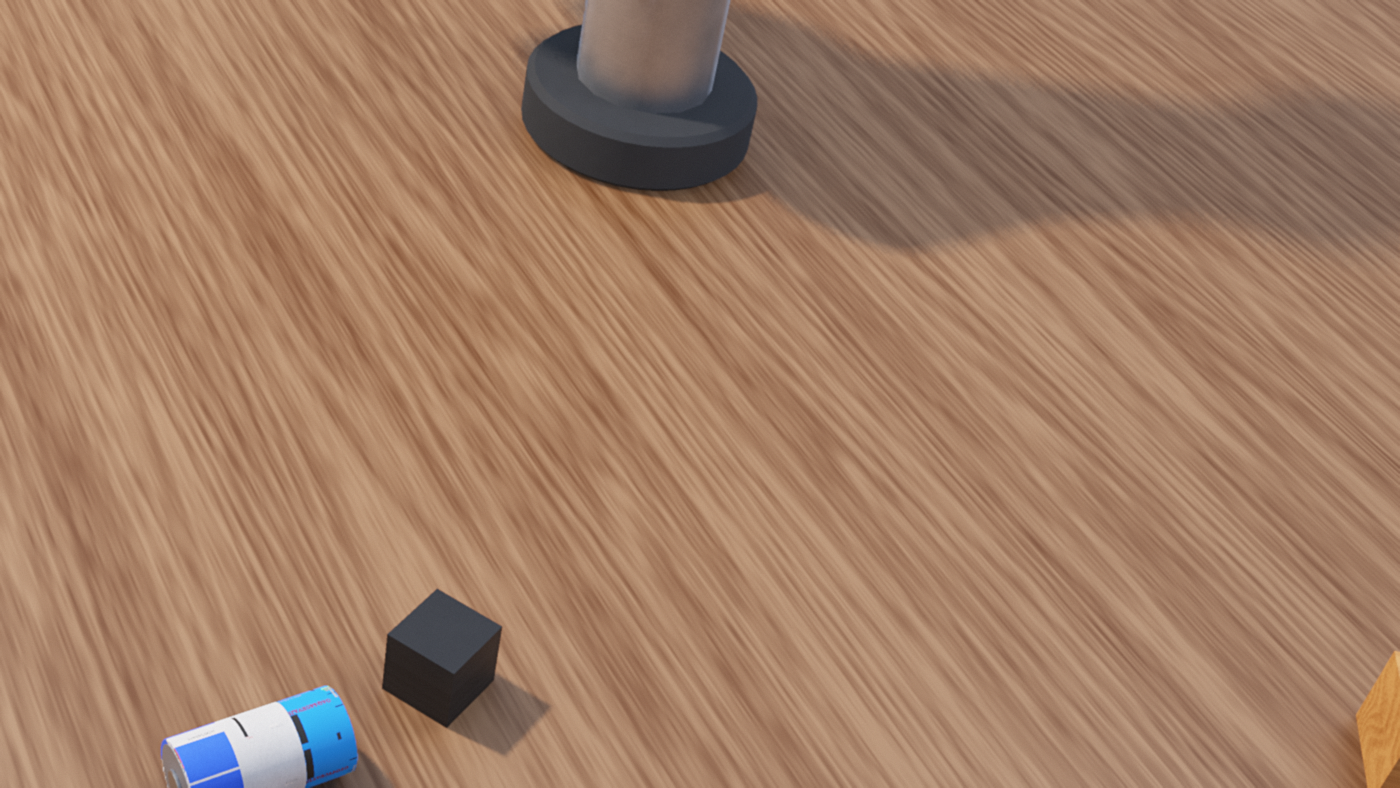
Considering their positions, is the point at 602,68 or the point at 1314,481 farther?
the point at 602,68

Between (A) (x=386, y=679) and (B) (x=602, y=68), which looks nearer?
(A) (x=386, y=679)

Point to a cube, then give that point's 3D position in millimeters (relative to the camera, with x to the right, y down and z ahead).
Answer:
(441,657), at (-97, 99, 699)

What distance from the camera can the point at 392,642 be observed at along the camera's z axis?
2.309 feet

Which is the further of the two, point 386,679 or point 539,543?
point 539,543

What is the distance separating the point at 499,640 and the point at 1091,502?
1.026ft

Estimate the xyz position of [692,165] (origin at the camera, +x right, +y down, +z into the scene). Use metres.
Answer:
(-0.004, -0.124, 1.016)

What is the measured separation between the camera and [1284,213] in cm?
112.4

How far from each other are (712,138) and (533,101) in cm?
10.1

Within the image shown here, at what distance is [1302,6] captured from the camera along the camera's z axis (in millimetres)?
1358

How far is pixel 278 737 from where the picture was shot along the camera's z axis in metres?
0.657

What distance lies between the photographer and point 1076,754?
2.491 feet

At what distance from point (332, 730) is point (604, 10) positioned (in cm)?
46.7

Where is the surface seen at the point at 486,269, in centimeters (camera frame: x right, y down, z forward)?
(-10.8, -6.3, 94.2)

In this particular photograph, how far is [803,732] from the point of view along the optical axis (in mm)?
743

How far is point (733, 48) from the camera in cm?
116.2

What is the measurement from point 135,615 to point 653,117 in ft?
1.376

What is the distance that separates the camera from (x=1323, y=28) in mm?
1335
